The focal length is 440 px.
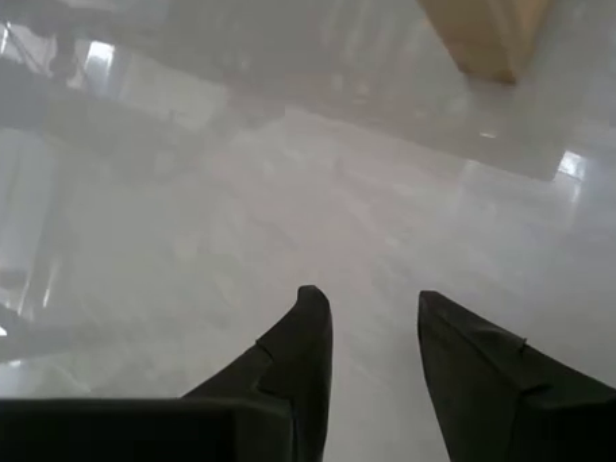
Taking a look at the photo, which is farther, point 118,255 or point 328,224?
point 118,255

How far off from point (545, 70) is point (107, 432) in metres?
0.144

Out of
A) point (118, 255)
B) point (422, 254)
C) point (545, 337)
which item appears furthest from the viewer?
point (118, 255)

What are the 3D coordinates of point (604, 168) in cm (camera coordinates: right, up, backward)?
(8.4, 1.8, -11.8)

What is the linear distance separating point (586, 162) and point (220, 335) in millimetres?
153

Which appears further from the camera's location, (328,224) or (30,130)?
(30,130)

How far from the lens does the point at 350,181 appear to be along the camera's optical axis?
163 mm

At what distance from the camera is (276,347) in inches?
2.85

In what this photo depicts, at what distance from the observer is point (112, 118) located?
0.248m

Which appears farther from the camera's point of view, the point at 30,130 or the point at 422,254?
the point at 30,130

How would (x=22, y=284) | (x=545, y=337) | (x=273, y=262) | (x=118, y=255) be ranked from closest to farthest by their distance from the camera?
(x=545, y=337) → (x=273, y=262) → (x=118, y=255) → (x=22, y=284)

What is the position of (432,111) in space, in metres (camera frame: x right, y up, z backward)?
(0.043, 0.041, -0.147)

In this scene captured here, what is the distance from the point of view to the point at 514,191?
0.430 ft

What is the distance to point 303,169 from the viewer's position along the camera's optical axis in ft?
0.574

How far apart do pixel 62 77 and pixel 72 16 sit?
39 millimetres

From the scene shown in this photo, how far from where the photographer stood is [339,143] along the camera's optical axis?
0.167 meters

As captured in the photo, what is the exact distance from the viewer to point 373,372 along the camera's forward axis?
5.98 inches

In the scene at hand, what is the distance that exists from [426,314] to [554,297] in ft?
0.184

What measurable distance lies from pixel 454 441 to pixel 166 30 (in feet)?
0.754

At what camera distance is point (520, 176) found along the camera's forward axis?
0.130 m

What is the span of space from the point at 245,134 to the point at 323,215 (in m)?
0.056

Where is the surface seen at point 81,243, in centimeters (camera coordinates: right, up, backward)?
(-12.8, -0.7, -25.5)

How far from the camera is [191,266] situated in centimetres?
20.6
